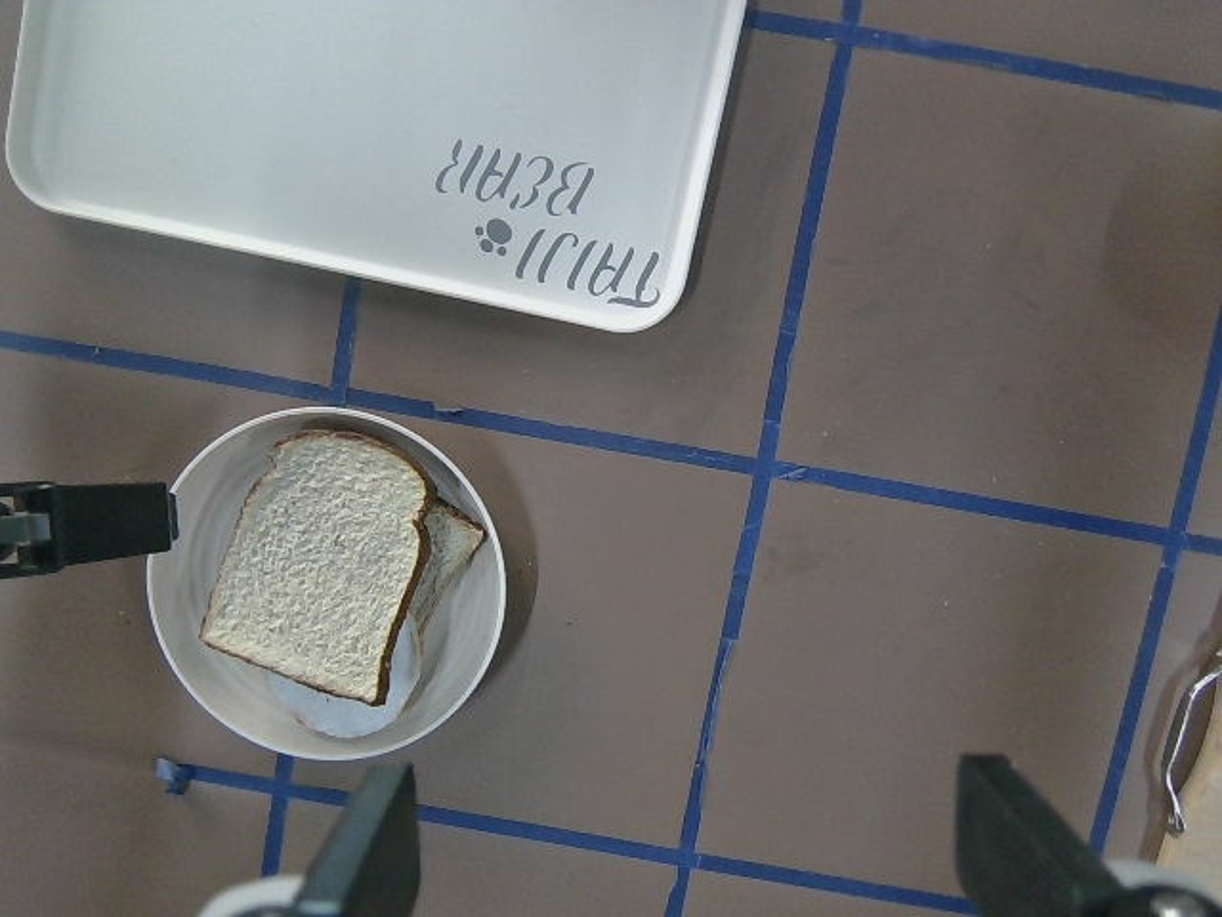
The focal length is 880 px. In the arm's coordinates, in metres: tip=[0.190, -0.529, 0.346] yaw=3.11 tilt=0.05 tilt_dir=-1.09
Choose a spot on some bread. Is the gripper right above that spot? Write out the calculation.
Bread: pixel (325, 562)
Going straight down, the gripper lands at: (654, 530)
Gap right in the image ≈ -0.179 m
Gap up in the image ≈ -0.012 m
Image right, in the arm's axes = (cos(yaw), sin(yaw)) = (cos(3.11), sin(3.11)) = (-1.000, 0.032)
Image up, in the arm's axes = (-sin(yaw), cos(yaw)) = (-0.032, -1.000)
Move = gap right · image right + gap up · image up = -0.179 · (-1.000, 0.032) + (-0.012) · (-0.032, -1.000) = (0.179, 0.006) m
Target = tip + move = (0.190, -0.529) + (0.179, 0.006) = (0.369, -0.523) m
Length of the move = √(0.179² + 0.006²) = 0.179 m
Lined up (within 0.02 m)? 0.179 ≥ 0.02, so no
